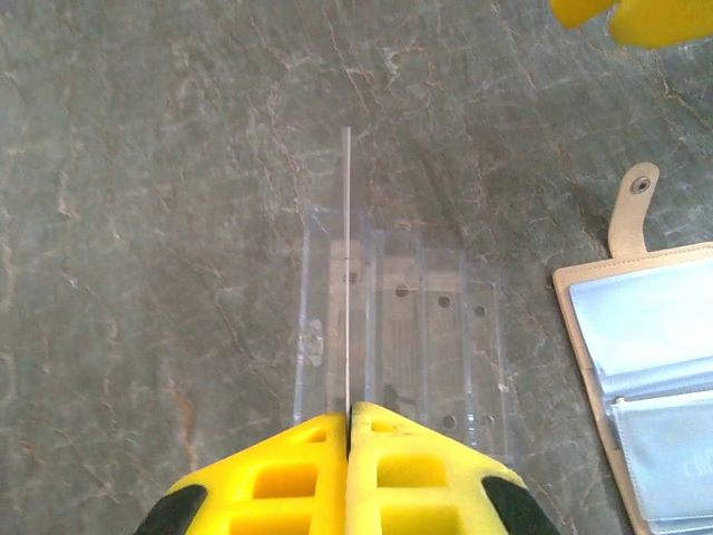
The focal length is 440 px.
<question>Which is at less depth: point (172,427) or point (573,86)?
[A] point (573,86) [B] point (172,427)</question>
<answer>B</answer>
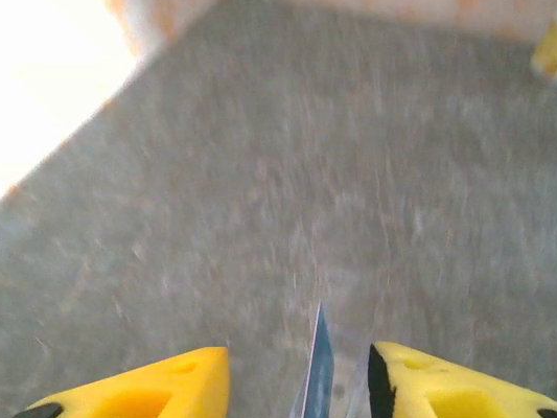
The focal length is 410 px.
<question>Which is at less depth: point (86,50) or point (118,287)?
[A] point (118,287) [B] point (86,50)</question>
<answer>A</answer>
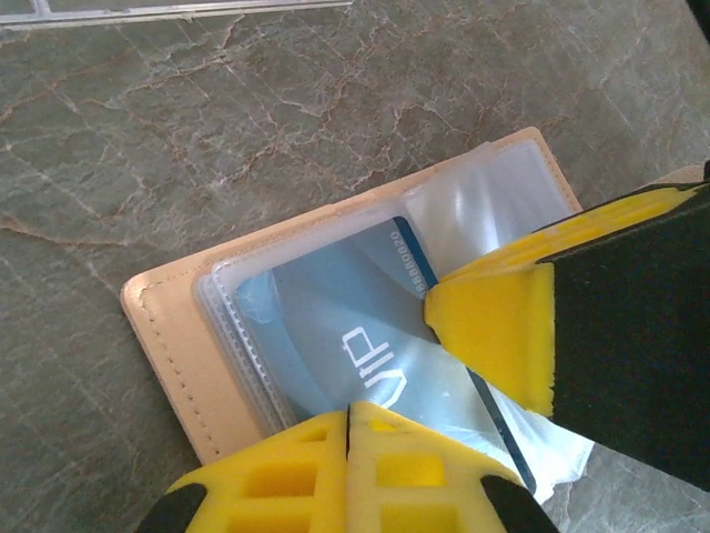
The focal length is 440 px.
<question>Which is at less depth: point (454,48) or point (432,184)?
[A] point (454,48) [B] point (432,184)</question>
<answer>B</answer>
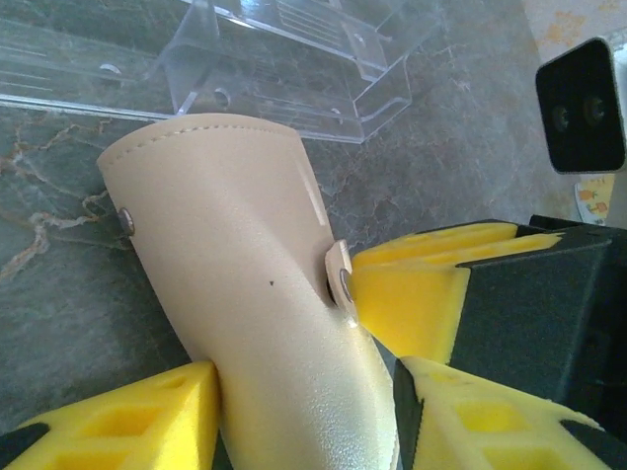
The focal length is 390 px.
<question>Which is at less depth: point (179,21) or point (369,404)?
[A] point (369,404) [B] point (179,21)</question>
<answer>A</answer>
